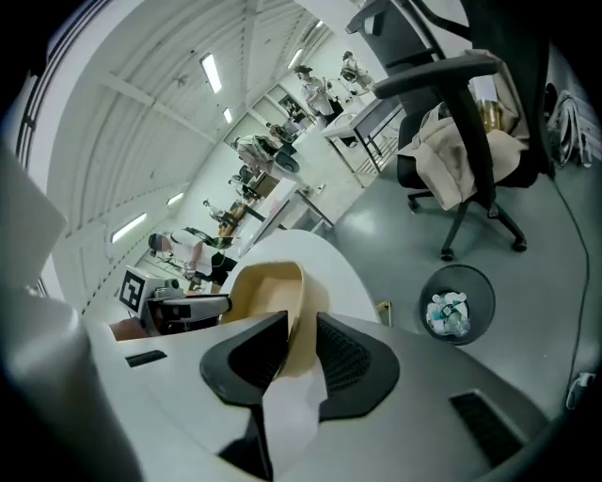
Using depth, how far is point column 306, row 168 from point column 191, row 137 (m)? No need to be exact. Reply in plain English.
Point column 191, row 137 lies at a distance from point column 306, row 168 of about 3.12 m.
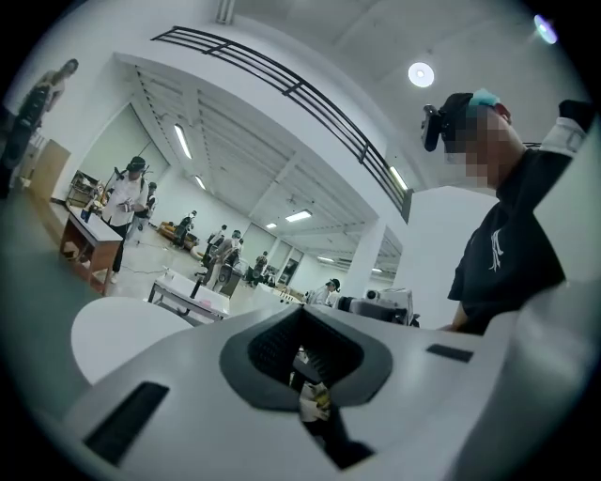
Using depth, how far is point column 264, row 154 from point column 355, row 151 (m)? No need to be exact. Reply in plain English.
Point column 355, row 151 lies at a distance from point column 264, row 154 of about 1.51 m.
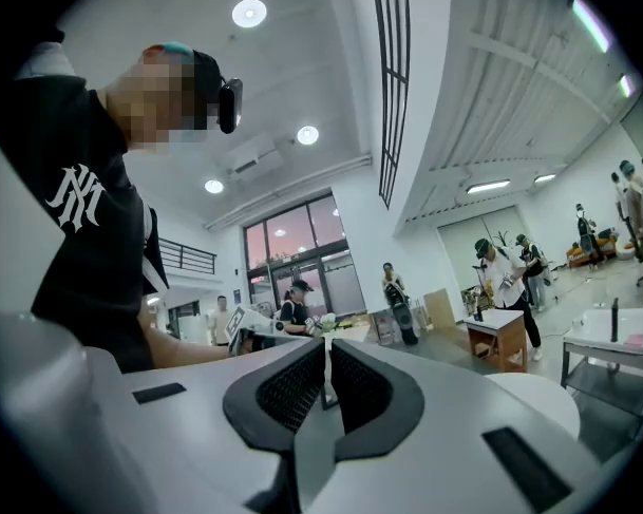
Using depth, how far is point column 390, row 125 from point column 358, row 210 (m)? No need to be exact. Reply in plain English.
Point column 358, row 210 lies at a distance from point column 390, row 125 of about 2.33 m.
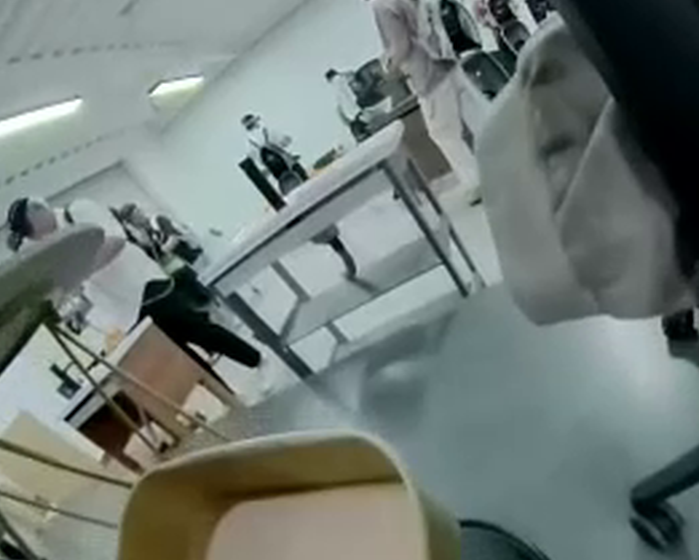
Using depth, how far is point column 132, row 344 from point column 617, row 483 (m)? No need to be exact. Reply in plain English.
Point column 617, row 483 lies at a distance from point column 132, row 344 of about 1.78 m.
